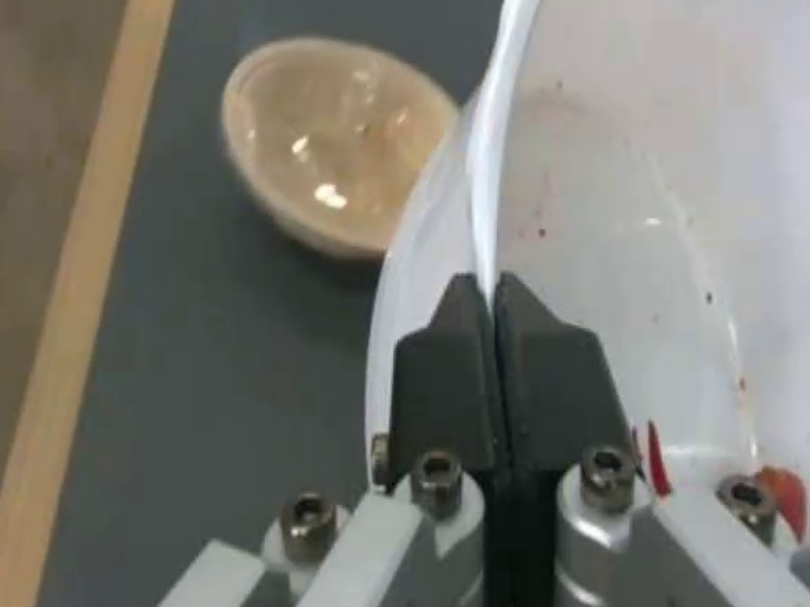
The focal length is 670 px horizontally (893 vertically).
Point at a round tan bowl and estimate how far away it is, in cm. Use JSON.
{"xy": [336, 124], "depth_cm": 57.1}
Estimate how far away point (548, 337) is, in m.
0.12
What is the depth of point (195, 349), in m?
0.48
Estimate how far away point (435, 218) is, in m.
0.17
